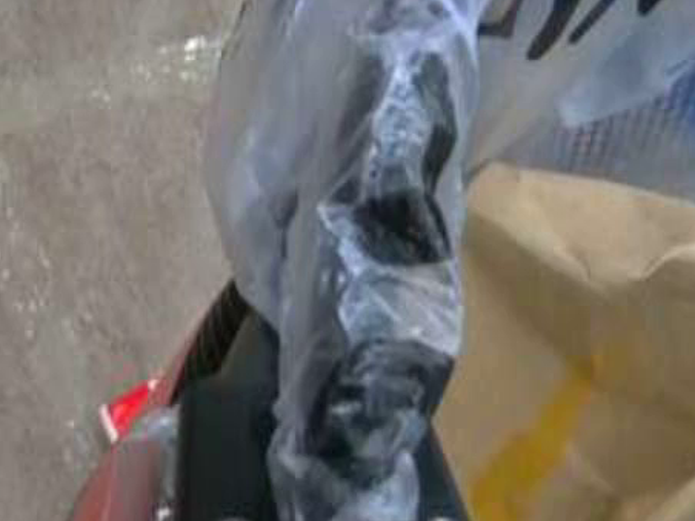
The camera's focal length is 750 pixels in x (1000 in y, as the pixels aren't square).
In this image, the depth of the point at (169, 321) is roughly 598 mm.
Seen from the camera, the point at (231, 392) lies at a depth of 113 mm.
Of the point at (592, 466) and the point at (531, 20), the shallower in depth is the point at (531, 20).
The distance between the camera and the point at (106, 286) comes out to 581 mm.
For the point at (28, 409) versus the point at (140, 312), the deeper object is the point at (140, 312).
